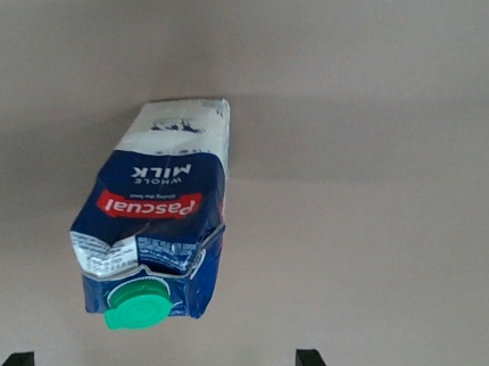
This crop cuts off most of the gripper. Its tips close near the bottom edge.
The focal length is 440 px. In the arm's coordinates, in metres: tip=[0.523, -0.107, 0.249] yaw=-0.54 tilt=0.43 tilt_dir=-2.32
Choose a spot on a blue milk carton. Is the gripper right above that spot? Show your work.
Blue milk carton: pixel (148, 229)
Going straight down, the gripper lands at: (181, 266)
Offset right in the picture ~ -0.018 m
Offset up in the picture ~ 0.013 m
Picture right, in the arm's axes = (cos(yaw), sin(yaw)) = (cos(-0.54), sin(-0.54)) = (0.858, -0.514)
Picture up, in the arm's axes = (-sin(yaw), cos(yaw)) = (0.514, 0.858)
Move = offset right * picture right + offset up * picture up = -0.018 * (0.858, -0.514) + 0.013 * (0.514, 0.858) = (-0.009, 0.020) m
Goal = tip + move = (0.523, -0.107) + (-0.009, 0.020) = (0.514, -0.087) m
Length of the move = sqrt((-0.009)**2 + 0.020**2) = 0.022 m
Lined up (within 0.02 m)? 0.022 >= 0.02, so no
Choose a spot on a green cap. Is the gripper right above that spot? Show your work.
Green cap: pixel (140, 304)
Going straight down, the gripper lands at: (181, 266)
Offset right in the picture ~ -0.021 m
Offset up in the picture ~ -0.025 m
Picture right, in the arm's axes = (cos(yaw), sin(yaw)) = (cos(-0.54), sin(-0.54)) = (0.858, -0.514)
Picture up, in the arm's axes = (-sin(yaw), cos(yaw)) = (0.514, 0.858)
Move = offset right * picture right + offset up * picture up = -0.021 * (0.858, -0.514) + (-0.025) * (0.514, 0.858) = (-0.031, -0.011) m
Goal = tip + move = (0.523, -0.107) + (-0.031, -0.011) = (0.492, -0.118) m
Length of the move = sqrt((-0.031)**2 + (-0.011)**2) = 0.033 m
Lined up (within 0.02 m)? 0.033 >= 0.02, so no
